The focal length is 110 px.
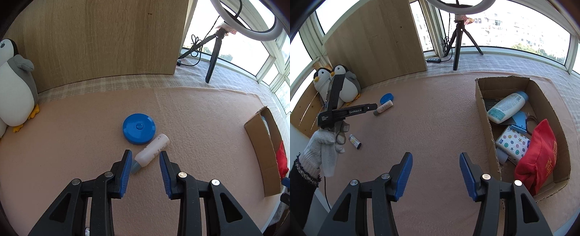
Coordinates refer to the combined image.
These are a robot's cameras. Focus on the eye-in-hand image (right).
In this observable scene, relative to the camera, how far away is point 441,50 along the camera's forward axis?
41.5 cm

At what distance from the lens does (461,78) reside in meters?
0.33

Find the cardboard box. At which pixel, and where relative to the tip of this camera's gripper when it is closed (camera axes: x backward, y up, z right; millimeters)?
(485, 116), offset (-46, 53, 84)

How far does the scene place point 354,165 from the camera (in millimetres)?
255

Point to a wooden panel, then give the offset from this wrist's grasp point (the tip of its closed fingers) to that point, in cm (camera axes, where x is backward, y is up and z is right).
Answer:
[377,42], offset (-18.2, 37.6, -23.7)

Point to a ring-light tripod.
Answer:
(458, 40)

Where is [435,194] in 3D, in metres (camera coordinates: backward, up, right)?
(-0.182, -0.128, 0.000)

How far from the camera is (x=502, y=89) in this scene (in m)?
0.24

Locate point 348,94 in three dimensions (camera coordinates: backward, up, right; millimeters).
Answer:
(-406, 153, -417)

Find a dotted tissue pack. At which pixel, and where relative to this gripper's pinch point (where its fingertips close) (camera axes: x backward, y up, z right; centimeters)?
[514, 143], offset (-3.2, 0.5, 13.8)

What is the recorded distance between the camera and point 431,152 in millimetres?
230

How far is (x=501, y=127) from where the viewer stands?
21.3 cm

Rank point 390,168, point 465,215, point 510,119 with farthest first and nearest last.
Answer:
point 390,168
point 510,119
point 465,215

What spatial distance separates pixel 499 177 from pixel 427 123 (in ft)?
0.65

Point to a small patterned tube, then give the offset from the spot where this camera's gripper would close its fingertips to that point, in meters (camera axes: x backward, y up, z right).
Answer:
[355, 141], offset (-0.157, -0.013, -0.254)

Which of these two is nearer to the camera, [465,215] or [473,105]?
[465,215]

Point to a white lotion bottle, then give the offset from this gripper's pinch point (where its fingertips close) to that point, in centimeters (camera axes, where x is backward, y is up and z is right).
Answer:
(507, 107), offset (-5.6, 7.3, 14.1)

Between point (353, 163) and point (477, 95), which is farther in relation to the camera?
point (353, 163)

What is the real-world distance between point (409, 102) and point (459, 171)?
23.7cm

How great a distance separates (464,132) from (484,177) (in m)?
0.17

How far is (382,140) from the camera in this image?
10.90 inches

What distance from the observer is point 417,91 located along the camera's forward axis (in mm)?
345

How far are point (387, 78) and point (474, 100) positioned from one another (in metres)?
0.40
